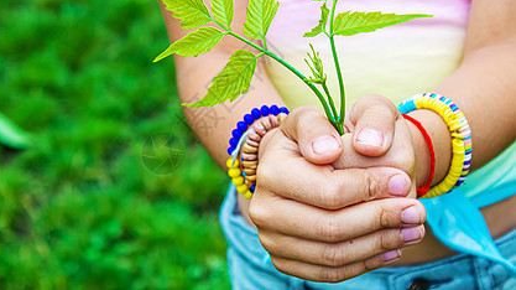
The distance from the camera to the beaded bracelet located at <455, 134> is 66 centimeters.
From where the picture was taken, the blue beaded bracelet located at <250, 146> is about 67 centimeters away.
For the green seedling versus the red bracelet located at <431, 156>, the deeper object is the red bracelet.
